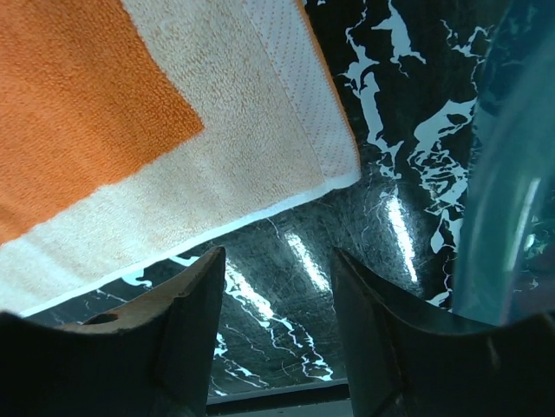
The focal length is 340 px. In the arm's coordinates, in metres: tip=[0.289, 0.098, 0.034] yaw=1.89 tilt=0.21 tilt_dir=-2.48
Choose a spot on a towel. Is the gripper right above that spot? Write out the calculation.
Towel: pixel (168, 123)
Going straight down, the gripper lands at: (281, 219)
Error right in the image ≈ -0.044 m
Error up in the image ≈ 0.052 m
Image right, in the arm's axes = (cos(yaw), sin(yaw)) = (cos(1.89), sin(1.89)) = (-0.314, 0.949)
Image up, in the arm's axes = (-sin(yaw), cos(yaw)) = (-0.949, -0.314)
Move = error right × image right + error up × image up = -0.044 × (-0.314, 0.949) + 0.052 × (-0.949, -0.314) = (-0.036, -0.058) m
New position = tip + move = (0.289, 0.098) + (-0.036, -0.058) = (0.253, 0.040) m
Length of the move = √((-0.036)² + (-0.058)²) = 0.068 m
Lined up (within 0.02 m)? 0.068 ≥ 0.02, so no
